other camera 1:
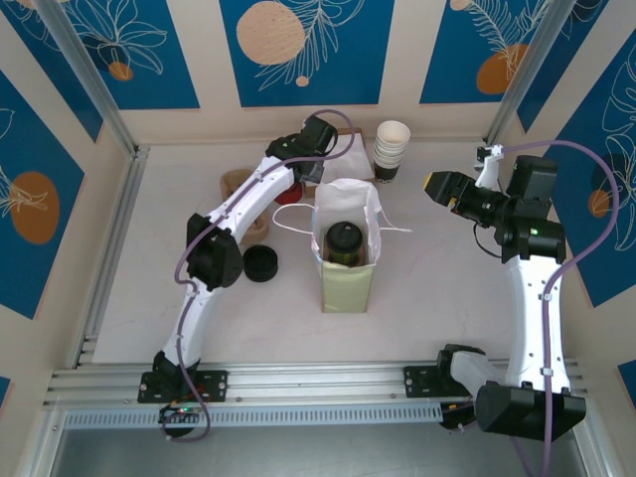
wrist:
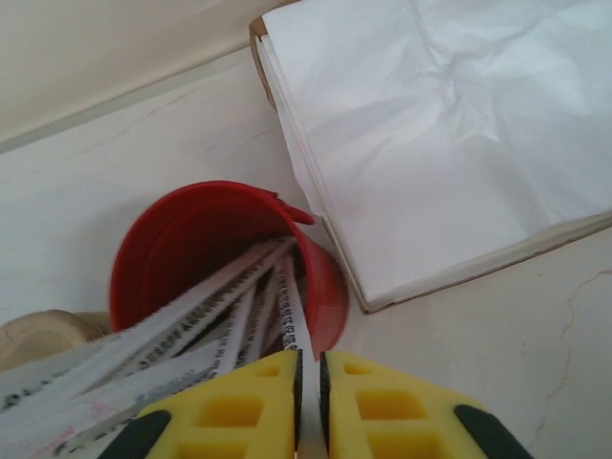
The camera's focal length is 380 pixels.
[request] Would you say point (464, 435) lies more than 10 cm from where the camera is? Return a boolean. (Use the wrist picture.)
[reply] False
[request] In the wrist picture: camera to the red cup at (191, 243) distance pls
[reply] Approximately 21.4 cm.
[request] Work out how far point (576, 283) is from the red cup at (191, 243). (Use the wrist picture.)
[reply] ~22.8 cm
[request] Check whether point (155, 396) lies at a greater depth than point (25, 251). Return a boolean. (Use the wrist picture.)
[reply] False
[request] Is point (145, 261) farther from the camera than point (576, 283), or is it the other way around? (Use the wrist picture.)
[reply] Point (576, 283) is the more distant one.
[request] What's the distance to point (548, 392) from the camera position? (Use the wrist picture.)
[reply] Around 21.4 cm.
